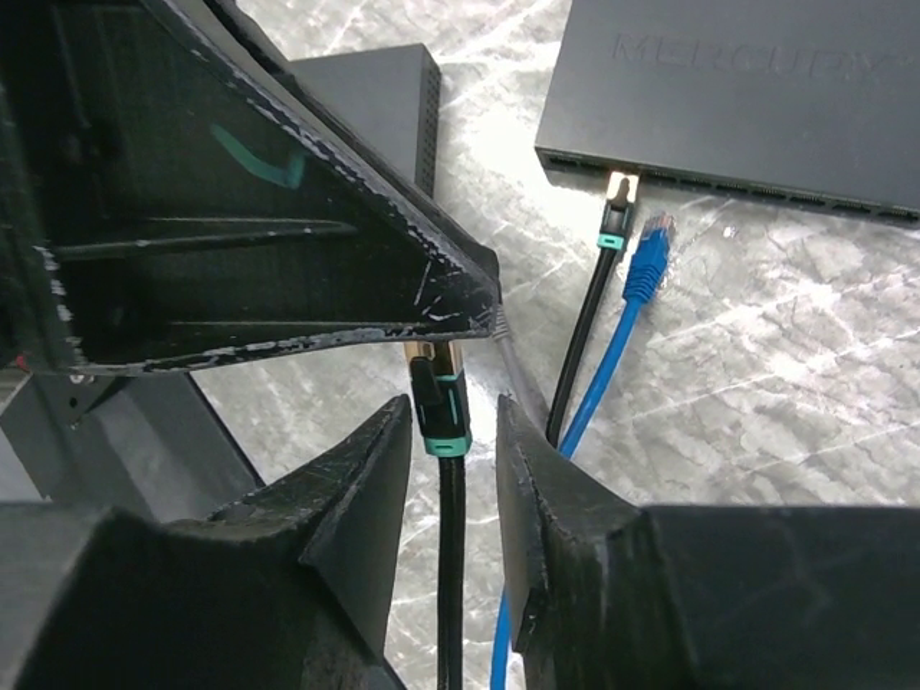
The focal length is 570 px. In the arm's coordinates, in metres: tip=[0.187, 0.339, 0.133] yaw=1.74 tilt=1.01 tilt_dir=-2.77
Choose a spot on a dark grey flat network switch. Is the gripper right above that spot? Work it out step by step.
Dark grey flat network switch: at (733, 86)
Where the gripper would land: (450, 412)
Gap right in the image ≈ 0.085 m
Gap up in the image ≈ 0.131 m
Image right, in the arm's axes = (cos(yaw), sin(yaw)) = (cos(1.74), sin(1.74)) = (-0.168, 0.986)
Image up, in the arm's axes = (-sin(yaw), cos(yaw)) = (-0.986, -0.168)
Move = gap right × image right + gap up × image up = 0.085 × (-0.168, 0.986) + 0.131 × (-0.986, -0.168) = (-0.143, 0.062) m
Target = tip + move = (0.187, 0.339) + (-0.143, 0.062) = (0.044, 0.401) m
Distance to move = √((-0.143)² + 0.062²) = 0.156 m
Lined up (within 0.02 m)? 0.156 ≥ 0.02, so no
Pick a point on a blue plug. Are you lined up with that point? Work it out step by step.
Blue plug: at (650, 259)
Where the gripper would land: (450, 412)
Gap right in the image ≈ 0.050 m
Gap up in the image ≈ 0.062 m
Image right, in the arm's axes = (cos(yaw), sin(yaw)) = (cos(1.74), sin(1.74)) = (-0.168, 0.986)
Image up, in the arm's axes = (-sin(yaw), cos(yaw)) = (-0.986, -0.168)
Move = gap right × image right + gap up × image up = 0.050 × (-0.168, 0.986) + 0.062 × (-0.986, -0.168) = (-0.070, 0.039) m
Target = tip + move = (0.187, 0.339) + (-0.070, 0.039) = (0.117, 0.378) m
Distance to move = √((-0.070)² + 0.039²) = 0.080 m
Lined up (within 0.02 m)? 0.080 ≥ 0.02, so no
